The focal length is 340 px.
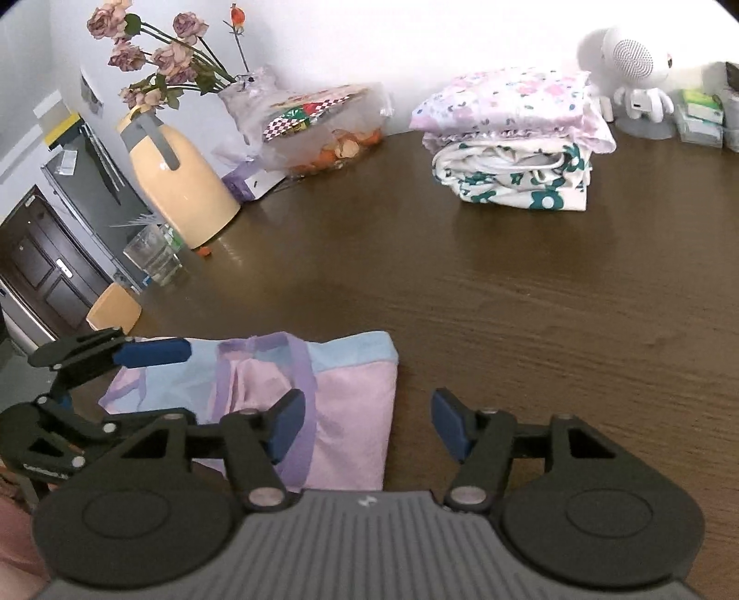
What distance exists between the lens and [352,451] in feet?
0.55

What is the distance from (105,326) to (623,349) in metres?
0.70

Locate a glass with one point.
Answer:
(152, 254)

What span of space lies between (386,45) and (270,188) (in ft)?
1.19

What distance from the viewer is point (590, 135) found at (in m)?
0.19

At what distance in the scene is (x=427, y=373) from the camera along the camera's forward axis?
19.7 centimetres

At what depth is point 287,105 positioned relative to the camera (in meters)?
0.45

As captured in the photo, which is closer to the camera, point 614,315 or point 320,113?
point 614,315

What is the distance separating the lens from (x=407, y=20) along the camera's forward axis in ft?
1.23

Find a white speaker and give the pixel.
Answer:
(632,69)

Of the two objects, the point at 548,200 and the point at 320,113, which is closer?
the point at 548,200

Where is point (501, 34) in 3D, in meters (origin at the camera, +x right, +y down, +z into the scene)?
(0.176, -0.369, 0.321)

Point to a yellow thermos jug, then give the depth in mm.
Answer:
[175,179], 528 mm

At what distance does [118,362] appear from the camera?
0.19 metres

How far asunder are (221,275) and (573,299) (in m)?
0.43

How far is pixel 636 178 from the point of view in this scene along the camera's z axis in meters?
0.22

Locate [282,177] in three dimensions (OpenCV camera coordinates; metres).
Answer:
(-0.177, -0.273, 0.649)

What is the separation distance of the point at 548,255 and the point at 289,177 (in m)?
0.56

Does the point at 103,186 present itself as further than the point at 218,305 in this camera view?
Yes

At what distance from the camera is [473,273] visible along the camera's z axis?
0.773ft
